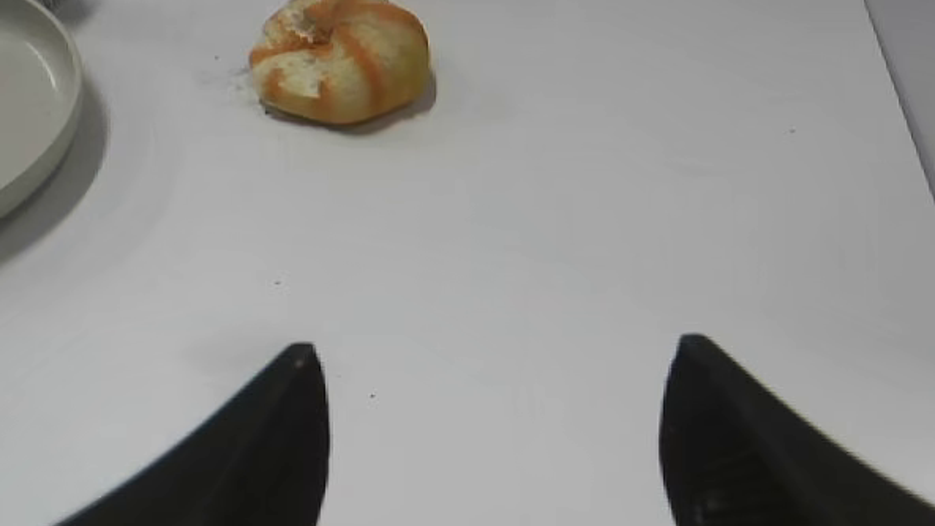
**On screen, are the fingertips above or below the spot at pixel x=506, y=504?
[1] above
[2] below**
1

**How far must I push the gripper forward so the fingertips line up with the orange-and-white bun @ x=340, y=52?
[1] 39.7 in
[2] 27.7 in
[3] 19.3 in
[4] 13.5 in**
4

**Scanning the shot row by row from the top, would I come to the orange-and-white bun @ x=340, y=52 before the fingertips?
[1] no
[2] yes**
2

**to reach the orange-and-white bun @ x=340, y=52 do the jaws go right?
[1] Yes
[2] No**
2

